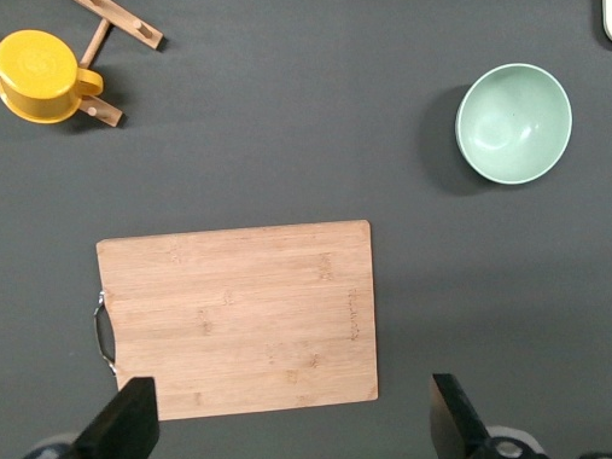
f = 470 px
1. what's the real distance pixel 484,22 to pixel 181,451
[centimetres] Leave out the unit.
67.0
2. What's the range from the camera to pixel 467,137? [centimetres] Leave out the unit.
56.2
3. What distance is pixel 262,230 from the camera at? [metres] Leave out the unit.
0.572
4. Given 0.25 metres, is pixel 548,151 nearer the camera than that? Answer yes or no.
No
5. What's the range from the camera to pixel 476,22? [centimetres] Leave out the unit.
55.3
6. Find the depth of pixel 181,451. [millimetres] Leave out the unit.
628
